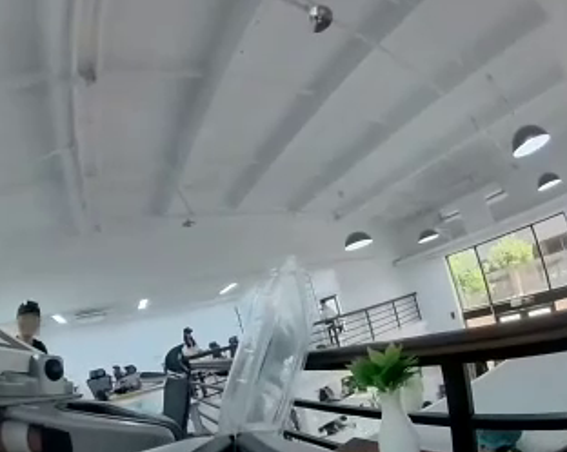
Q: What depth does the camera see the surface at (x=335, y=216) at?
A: 6.70 metres.
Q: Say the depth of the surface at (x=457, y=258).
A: 6.12 metres.
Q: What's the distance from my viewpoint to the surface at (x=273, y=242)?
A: 5.92 metres.
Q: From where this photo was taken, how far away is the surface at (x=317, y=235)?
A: 6.46 metres.
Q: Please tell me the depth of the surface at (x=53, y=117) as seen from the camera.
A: 2.16 metres.
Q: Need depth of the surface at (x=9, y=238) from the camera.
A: 3.32 metres.
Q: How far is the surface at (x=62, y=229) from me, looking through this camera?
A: 3.89 metres.
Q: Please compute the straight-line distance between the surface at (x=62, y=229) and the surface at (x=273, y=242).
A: 4.09 metres.
